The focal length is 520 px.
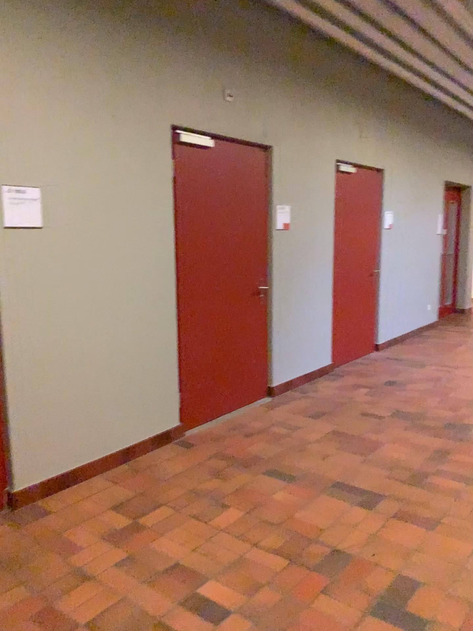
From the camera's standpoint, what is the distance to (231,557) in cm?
236

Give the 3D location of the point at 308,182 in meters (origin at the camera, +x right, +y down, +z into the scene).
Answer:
(0.68, -1.19, 4.95)

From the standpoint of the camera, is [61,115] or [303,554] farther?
[61,115]

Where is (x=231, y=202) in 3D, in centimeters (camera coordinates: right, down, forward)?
(-3, -85, 417)

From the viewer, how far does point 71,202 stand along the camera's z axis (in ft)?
9.71

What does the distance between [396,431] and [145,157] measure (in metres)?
2.60

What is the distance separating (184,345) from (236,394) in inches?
32.6

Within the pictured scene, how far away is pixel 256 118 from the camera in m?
4.28

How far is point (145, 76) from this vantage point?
3.32 m

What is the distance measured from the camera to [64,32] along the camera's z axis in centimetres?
284

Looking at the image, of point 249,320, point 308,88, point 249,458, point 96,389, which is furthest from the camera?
point 308,88

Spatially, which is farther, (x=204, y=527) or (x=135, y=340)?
(x=135, y=340)

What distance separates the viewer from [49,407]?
9.68 ft

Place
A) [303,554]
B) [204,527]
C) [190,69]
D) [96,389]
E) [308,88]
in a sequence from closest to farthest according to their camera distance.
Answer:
1. [303,554]
2. [204,527]
3. [96,389]
4. [190,69]
5. [308,88]

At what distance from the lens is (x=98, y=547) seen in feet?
8.00

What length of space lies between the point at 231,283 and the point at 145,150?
4.38 feet

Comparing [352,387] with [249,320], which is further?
[352,387]

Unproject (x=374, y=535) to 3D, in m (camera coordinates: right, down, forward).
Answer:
(0.67, 1.09, 2.51)

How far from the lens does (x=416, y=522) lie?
2.61 m

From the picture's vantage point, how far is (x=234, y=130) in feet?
13.4

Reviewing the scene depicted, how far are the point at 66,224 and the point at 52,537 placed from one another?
1.63 metres

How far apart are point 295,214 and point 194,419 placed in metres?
2.11

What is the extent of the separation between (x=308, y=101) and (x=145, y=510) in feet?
12.5
